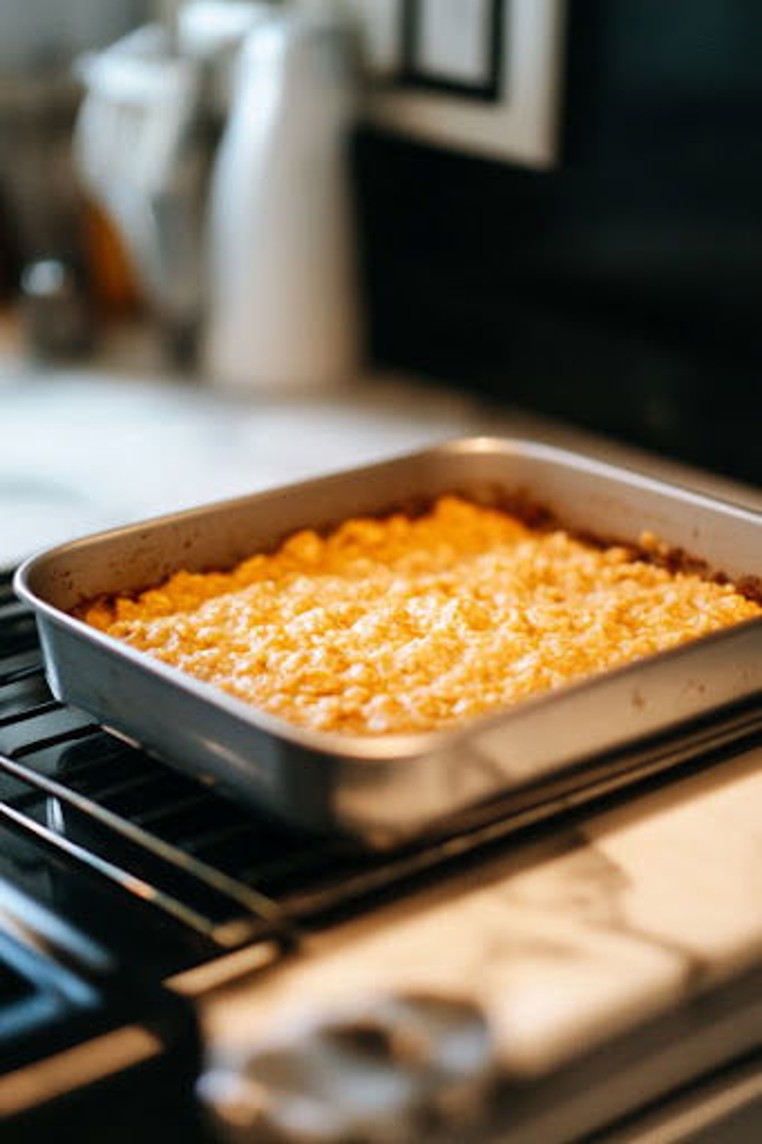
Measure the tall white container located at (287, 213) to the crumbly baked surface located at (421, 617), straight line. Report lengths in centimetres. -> Best guess: 52.2 centimetres.
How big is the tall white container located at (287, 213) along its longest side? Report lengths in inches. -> Approximately 9.7 inches.
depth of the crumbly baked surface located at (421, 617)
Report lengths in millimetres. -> Estimated at 1093 millimetres.
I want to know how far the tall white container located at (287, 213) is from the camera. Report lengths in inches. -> About 60.8 inches from the camera.
